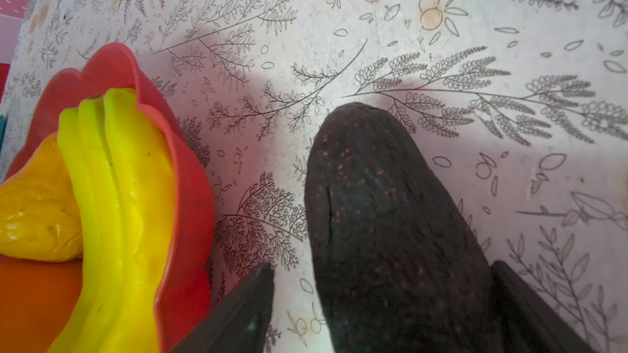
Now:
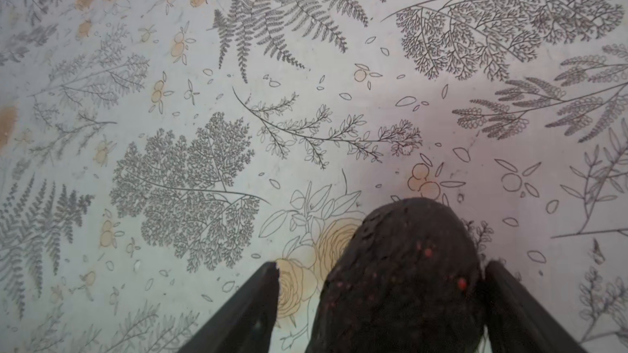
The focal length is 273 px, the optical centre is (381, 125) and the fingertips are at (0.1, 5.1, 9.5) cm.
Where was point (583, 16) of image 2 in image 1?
out of view
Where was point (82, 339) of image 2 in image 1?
[204, 6]
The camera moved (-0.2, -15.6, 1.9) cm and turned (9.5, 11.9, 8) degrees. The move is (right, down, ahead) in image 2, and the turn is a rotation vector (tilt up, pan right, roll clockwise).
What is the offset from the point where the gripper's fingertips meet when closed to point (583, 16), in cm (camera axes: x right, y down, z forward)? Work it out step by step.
Same point in image 1: out of view, so can't triangulate
Depth ≈ 13.3 cm
Right of the camera ≈ 9.9 cm
Down from the camera ≈ -4.9 cm
From the fingertips = (right, down, depth) - fingertips = (9.9, -4.9, 13.3) - (0.1, 5.1, 9.5) = (9.8, -10.0, 3.8) cm
Between the fingers? no
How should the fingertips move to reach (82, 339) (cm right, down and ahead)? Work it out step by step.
Same point in image 1: (204, 6)
Lens distortion: small, but non-square pixels can throw off triangulation
Depth ≈ 17.1 cm
Right of the camera ≈ -18.8 cm
Down from the camera ≈ 12.6 cm
From the fingertips = (right, down, depth) - fingertips = (-18.8, 12.6, 17.1) - (0.1, 5.1, 9.5) = (-18.9, 7.5, 7.6) cm
Between the fingers? no
